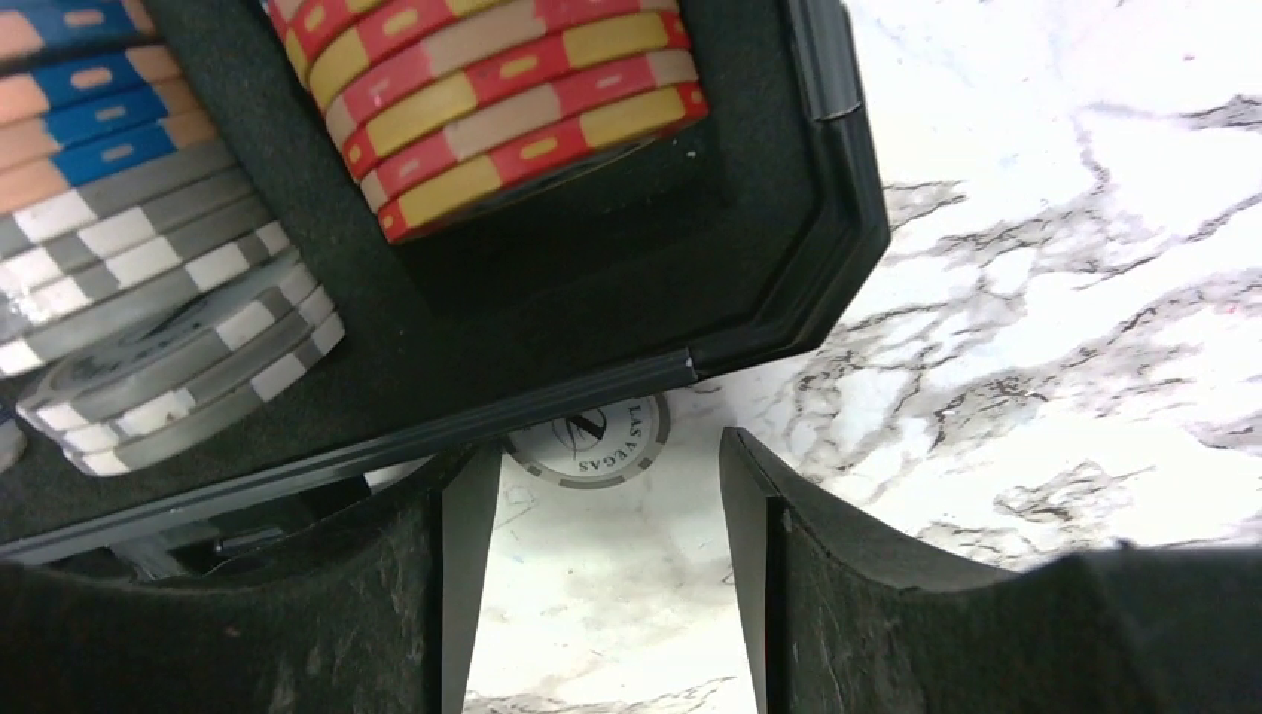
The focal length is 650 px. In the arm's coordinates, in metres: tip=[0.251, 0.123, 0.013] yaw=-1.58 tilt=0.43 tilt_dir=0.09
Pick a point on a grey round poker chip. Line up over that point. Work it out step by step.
Grey round poker chip: at (186, 432)
Where the gripper would land: (612, 439)
Error right in the picture ≈ -0.041 m
Error up in the picture ≈ 0.043 m
Picture right, in the arm's axes = (cos(yaw), sin(yaw)) = (cos(-1.58), sin(-1.58)) = (-0.009, -1.000)
Picture up, in the arm's axes = (-sin(yaw), cos(yaw)) = (1.000, -0.009)
Move = error right × picture right + error up × picture up = -0.041 × (-0.009, -1.000) + 0.043 × (1.000, -0.009) = (0.043, 0.041) m
New position = tip + move = (0.251, 0.123) + (0.043, 0.041) = (0.294, 0.164) m
Length of the move = √(0.043² + 0.041²) = 0.059 m
Already lined up (within 0.02 m)? 0.059 ≥ 0.02, so no
